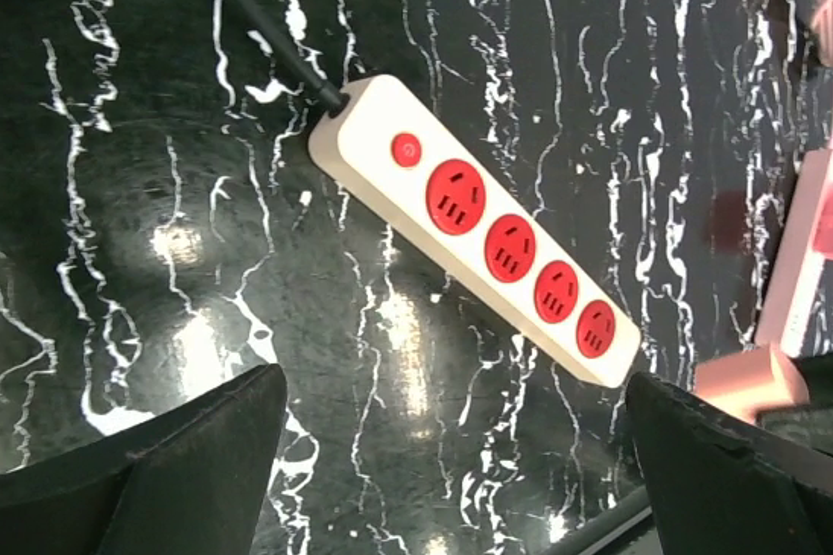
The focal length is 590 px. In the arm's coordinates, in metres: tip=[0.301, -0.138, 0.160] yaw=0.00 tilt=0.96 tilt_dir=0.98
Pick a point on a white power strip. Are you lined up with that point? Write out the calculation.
White power strip: pixel (386, 148)
Spot straight below the gripper: (250, 316)
Gap right in the picture ≈ 0.052 m
Gap up in the picture ≈ 0.076 m
Picture right, in the arm's axes = (cos(yaw), sin(yaw)) = (cos(0.00), sin(0.00)) = (1.000, 0.000)
Picture up, in the arm's axes = (-sin(yaw), cos(yaw)) = (0.000, 1.000)
Move = gap right × picture right + gap up × picture up = 0.052 × (1.000, 0.000) + 0.076 × (0.000, 1.000) = (0.052, 0.076) m
Target = tip + move = (0.301, -0.138) + (0.052, 0.076) = (0.353, -0.062) m
Length of the move = √(0.052² + 0.076²) = 0.092 m
Lined up (within 0.02 m)? 0.092 ≥ 0.02, so no
